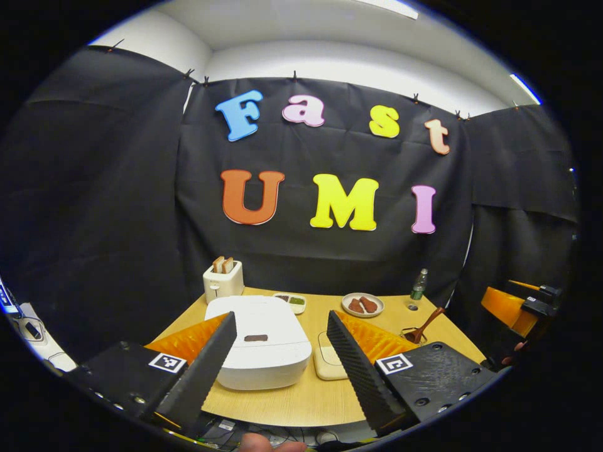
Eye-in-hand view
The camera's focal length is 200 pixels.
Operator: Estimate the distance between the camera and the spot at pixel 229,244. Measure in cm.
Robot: Roughly 94.5cm
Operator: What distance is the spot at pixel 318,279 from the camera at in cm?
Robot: Roughly 99.4cm
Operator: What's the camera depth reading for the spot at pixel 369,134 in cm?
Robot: Roughly 89.7cm
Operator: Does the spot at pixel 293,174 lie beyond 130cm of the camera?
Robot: No
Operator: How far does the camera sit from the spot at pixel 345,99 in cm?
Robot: Roughly 86.7cm
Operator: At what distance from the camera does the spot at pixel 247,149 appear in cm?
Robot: Roughly 90.6cm
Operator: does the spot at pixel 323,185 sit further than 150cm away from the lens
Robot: No
